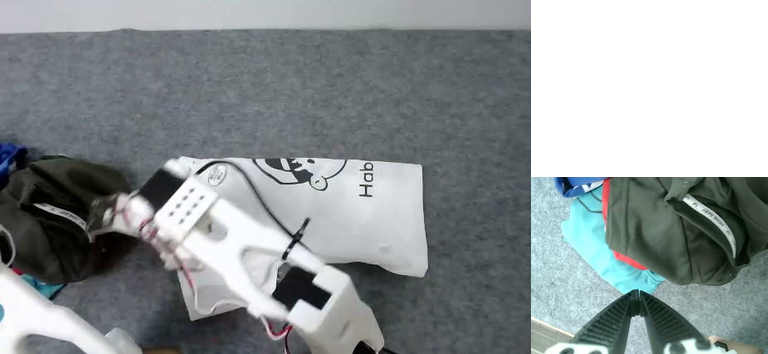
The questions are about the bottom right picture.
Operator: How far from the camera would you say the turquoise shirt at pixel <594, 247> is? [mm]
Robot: Approx. 220 mm
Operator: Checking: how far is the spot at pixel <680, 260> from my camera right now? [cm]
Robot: Approx. 18.5 cm
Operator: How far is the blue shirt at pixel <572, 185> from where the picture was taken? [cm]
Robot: Approx. 18.6 cm
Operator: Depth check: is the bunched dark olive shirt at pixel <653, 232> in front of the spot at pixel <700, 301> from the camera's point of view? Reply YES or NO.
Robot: YES
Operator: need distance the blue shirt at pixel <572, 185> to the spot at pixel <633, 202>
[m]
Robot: Approx. 0.081 m
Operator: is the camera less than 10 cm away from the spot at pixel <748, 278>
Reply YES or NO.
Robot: NO
